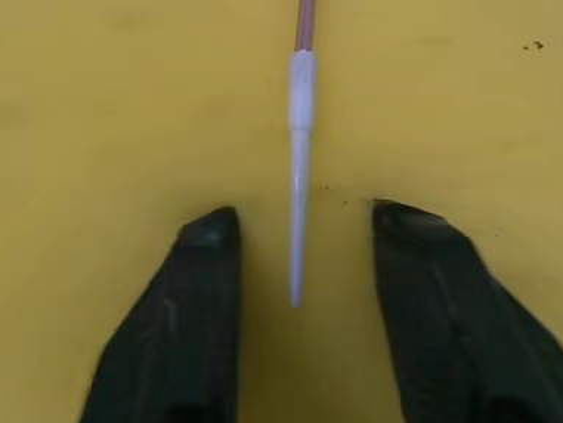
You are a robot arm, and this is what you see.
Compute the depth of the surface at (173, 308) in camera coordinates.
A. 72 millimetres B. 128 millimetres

A

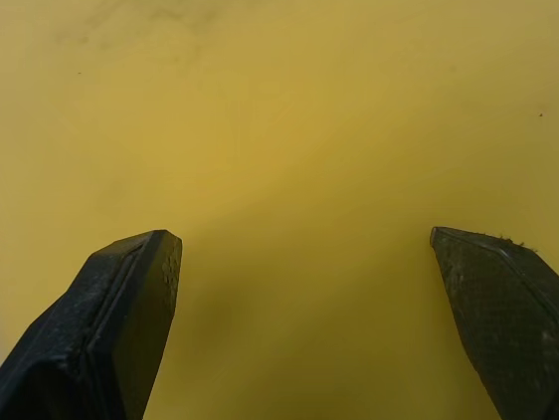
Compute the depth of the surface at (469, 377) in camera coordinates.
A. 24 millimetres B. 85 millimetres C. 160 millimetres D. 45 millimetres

B

